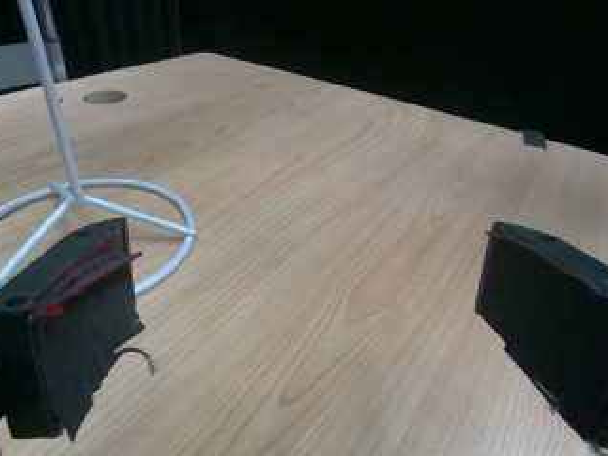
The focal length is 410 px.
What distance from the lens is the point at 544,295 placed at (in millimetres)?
82

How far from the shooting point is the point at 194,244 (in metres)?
0.258

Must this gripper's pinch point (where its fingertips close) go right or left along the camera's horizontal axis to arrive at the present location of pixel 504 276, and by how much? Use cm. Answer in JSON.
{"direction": "right", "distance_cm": 4.3}

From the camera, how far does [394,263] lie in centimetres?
26.4

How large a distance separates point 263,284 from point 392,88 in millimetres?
1178

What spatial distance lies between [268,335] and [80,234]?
0.137m

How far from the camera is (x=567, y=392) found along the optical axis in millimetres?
78

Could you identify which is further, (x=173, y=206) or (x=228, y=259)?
(x=173, y=206)

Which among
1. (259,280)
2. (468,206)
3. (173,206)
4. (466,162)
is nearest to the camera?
(259,280)

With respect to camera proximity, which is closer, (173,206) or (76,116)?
(173,206)

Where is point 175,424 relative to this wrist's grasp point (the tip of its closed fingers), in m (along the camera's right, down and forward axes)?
(-0.051, 0.072, 0.048)

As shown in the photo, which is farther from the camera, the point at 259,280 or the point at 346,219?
the point at 346,219

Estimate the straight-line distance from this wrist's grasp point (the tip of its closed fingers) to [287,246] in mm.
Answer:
153

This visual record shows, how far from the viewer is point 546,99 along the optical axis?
962 mm

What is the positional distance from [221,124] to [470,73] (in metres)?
0.892

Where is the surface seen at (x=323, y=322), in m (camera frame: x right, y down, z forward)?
(0.010, 0.049, 0.217)

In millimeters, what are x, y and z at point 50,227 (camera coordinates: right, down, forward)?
(-143, -1, 221)

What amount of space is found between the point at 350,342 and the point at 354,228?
100 millimetres

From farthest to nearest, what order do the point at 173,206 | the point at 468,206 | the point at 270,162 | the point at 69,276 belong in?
the point at 270,162, the point at 468,206, the point at 173,206, the point at 69,276

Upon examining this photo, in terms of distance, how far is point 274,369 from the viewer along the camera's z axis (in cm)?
18.9

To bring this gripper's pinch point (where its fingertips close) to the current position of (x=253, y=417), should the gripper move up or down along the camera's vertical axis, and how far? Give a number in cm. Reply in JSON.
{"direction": "down", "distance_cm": 7.1}

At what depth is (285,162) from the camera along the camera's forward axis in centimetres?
36.3

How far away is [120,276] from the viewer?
84 mm

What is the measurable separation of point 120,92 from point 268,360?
0.416 m

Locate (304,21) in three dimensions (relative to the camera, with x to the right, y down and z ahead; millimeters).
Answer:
(1, -703, 1409)

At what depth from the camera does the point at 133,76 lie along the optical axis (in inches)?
20.97

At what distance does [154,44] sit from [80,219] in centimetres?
247.9
